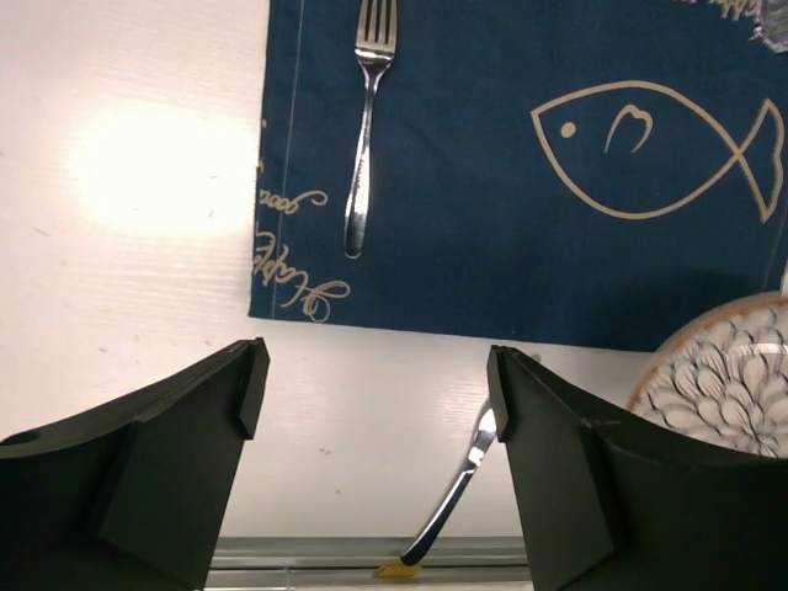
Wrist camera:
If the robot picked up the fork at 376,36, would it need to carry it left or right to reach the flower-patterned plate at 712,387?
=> right
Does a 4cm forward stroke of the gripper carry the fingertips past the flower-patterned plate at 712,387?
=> No
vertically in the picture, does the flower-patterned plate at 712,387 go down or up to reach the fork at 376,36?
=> up
